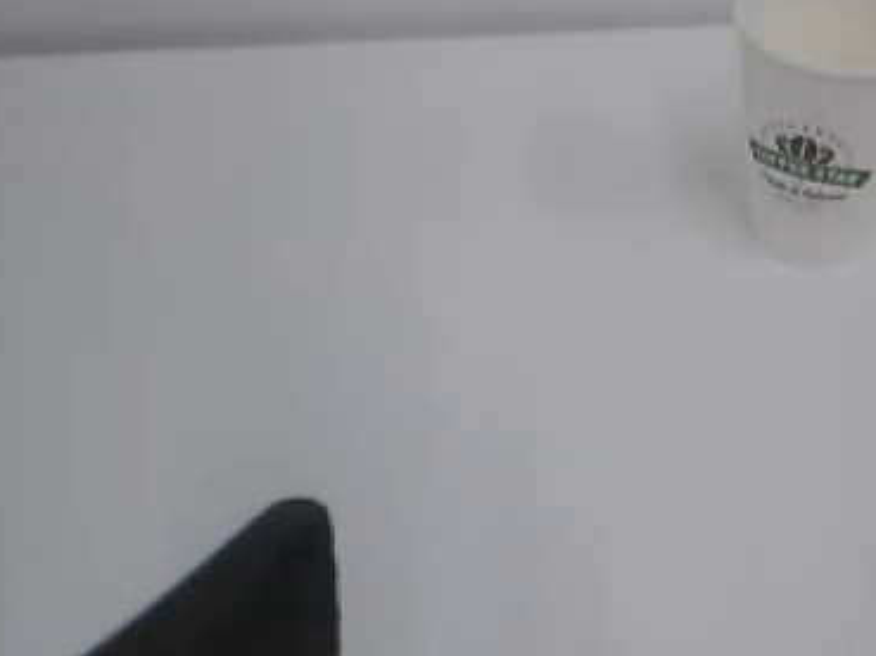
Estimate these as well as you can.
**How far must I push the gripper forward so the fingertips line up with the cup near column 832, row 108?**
Around 37.3 cm to go.

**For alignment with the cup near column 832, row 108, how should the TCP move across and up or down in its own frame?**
It's 8.5 cm to the right and 3.5 cm down in the gripper's frame.

